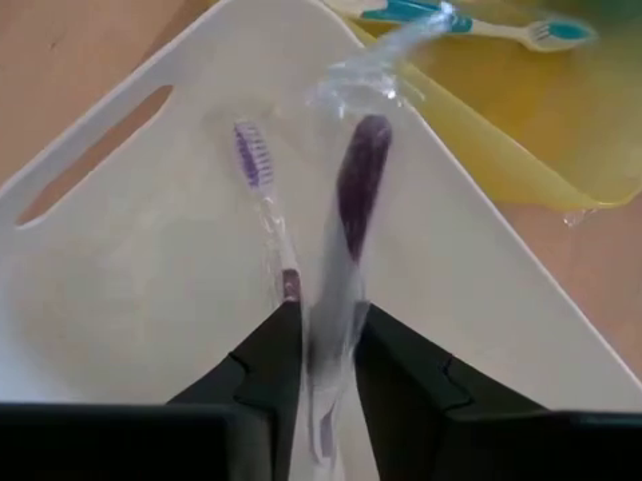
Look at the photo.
**What is the depth gap between the gripper fingertips and the toothbrush at 256,159, along the approach direction only? No need to be exact.**
8 cm

**In the gripper's camera frame: up or down to point at the toothbrush at 256,159?**
Up

**left or right of the gripper, the toothbrush at 256,159?**
Left

